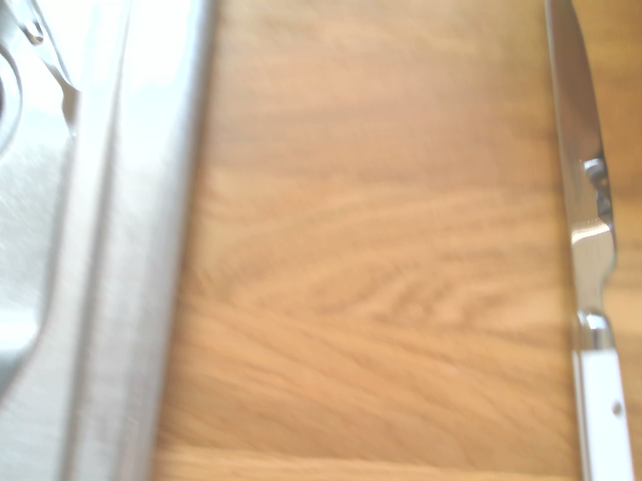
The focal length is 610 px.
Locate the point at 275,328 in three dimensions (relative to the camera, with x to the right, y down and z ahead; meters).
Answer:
(-0.016, 0.033, 0.213)

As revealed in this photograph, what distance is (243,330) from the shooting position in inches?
8.39

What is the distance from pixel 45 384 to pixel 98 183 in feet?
0.227

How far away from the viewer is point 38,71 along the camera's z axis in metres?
0.216

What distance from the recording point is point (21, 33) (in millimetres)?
217

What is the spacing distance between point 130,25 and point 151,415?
0.136 meters

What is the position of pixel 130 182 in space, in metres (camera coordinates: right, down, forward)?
(-0.066, -0.018, 0.212)

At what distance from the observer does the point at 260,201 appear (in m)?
0.217

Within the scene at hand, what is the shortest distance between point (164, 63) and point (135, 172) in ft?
0.132

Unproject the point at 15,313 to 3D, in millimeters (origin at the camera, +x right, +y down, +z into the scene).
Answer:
(-103, 26, 207)

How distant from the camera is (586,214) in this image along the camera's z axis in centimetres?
21.6

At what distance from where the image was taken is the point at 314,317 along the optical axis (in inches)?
8.39

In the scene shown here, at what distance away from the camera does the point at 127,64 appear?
0.216m

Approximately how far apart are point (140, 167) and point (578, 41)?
0.162 meters

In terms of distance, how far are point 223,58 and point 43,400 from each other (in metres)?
0.132

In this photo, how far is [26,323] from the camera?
0.677 ft

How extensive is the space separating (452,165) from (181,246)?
0.101m

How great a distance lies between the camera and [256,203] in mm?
217
